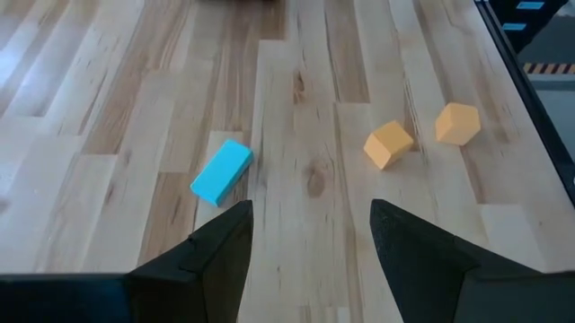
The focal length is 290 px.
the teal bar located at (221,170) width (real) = 1.3 in.
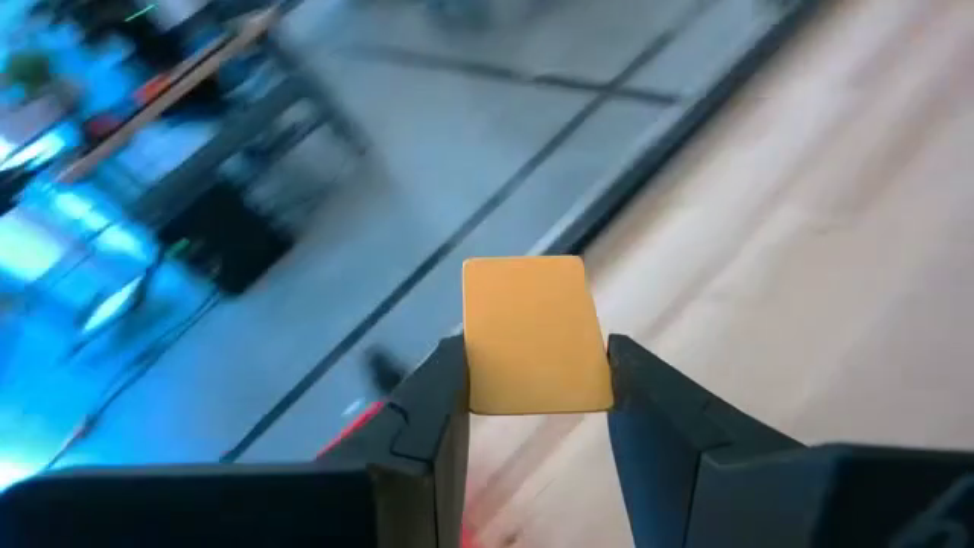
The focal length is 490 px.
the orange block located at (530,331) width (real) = 1.1 in.
